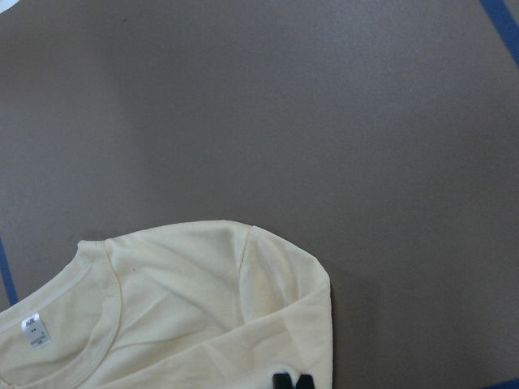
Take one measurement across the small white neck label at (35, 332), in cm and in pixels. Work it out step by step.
Actual size ≈ 2.5 cm
Opposite edges: (28, 318), (42, 346)
Apparent size = sqrt((42 - 28)^2 + (346 - 318)^2) = 31 px
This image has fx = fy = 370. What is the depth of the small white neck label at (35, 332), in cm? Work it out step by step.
Depth = focal length * actual size / apparent size = 370 * 2.5 / 31 = 29.8 cm
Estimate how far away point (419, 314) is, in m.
0.21
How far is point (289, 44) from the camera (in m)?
0.25
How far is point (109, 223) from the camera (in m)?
0.28
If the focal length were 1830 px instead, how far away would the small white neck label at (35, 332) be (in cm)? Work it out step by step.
Depth = focal length * actual size / apparent size = 1830 * 2.5 / 31 = 147.6 cm
